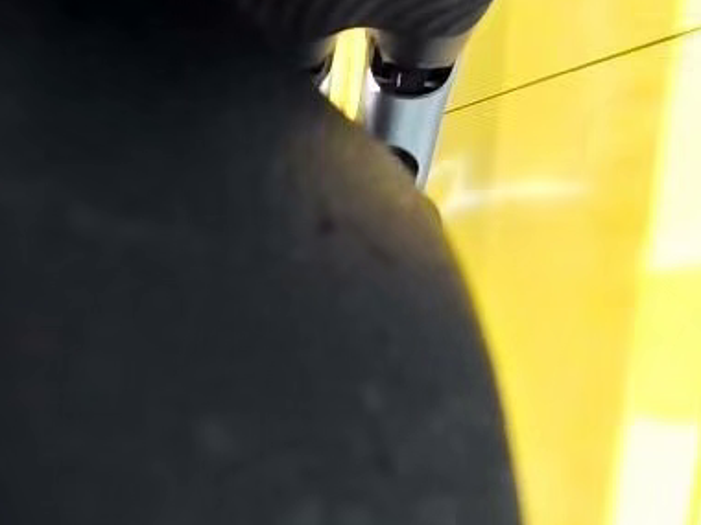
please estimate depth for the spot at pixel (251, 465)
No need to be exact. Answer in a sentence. The spot at pixel (251, 465) is at a depth of 4 centimetres.
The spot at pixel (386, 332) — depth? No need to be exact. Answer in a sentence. The depth of the spot at pixel (386, 332) is 5 centimetres.
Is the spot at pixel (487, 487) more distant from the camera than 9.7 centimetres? No
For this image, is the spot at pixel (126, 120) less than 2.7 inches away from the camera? Yes
